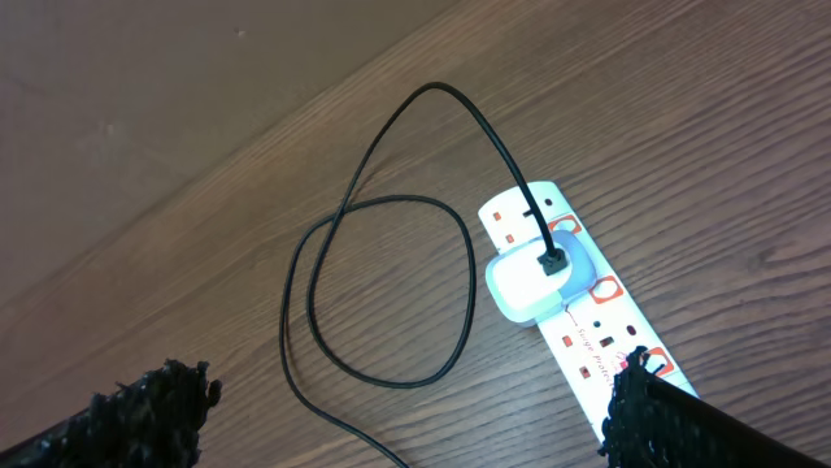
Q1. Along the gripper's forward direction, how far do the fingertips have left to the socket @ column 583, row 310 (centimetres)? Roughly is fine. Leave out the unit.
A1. 17

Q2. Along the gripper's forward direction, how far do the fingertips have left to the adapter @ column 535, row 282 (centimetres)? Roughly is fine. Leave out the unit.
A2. 17

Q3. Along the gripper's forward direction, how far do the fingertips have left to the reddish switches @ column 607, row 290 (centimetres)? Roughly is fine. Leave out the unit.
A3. 18

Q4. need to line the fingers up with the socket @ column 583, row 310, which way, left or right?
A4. right

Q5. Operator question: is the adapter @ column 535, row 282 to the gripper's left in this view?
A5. no

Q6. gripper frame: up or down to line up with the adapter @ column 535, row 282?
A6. down

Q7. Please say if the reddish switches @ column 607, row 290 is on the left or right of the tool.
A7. right

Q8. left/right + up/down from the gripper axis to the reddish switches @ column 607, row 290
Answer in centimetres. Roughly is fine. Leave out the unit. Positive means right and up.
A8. 13, -9

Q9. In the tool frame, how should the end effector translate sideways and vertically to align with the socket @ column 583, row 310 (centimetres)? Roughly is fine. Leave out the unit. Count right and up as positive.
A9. 12, -10

